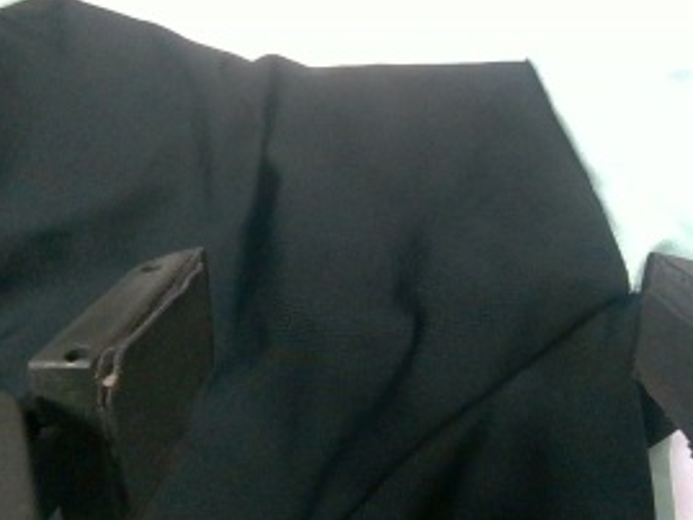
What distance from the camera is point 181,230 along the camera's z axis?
8.07 inches

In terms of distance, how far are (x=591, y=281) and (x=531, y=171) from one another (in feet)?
0.157

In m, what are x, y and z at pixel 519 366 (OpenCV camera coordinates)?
(0.052, 0.032, 0.167)

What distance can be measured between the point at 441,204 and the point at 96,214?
0.126 meters

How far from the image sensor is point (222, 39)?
0.288 meters

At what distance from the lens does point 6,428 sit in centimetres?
6.3

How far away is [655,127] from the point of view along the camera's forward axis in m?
0.218

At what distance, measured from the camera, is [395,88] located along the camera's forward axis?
218 millimetres

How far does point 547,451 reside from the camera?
0.509 ft

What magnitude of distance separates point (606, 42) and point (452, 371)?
18.0 centimetres

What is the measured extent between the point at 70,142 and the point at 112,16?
6.4 centimetres

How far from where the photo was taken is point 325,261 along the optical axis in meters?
0.187

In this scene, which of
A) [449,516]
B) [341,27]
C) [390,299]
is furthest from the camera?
[341,27]

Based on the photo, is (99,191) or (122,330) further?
(99,191)

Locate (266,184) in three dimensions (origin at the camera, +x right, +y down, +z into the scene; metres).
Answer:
(-0.029, -0.028, 0.208)

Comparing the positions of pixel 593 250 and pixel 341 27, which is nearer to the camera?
pixel 593 250

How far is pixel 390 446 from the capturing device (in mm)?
160

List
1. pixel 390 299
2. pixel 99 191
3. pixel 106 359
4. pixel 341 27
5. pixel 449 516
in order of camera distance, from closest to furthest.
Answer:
pixel 106 359 → pixel 449 516 → pixel 390 299 → pixel 99 191 → pixel 341 27

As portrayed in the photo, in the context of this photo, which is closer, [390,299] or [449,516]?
[449,516]

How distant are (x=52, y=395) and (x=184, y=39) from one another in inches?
8.10

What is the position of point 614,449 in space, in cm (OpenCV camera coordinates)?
(7.4, 5.3, 15.2)

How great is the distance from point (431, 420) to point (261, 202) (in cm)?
9.7

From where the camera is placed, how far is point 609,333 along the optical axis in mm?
168
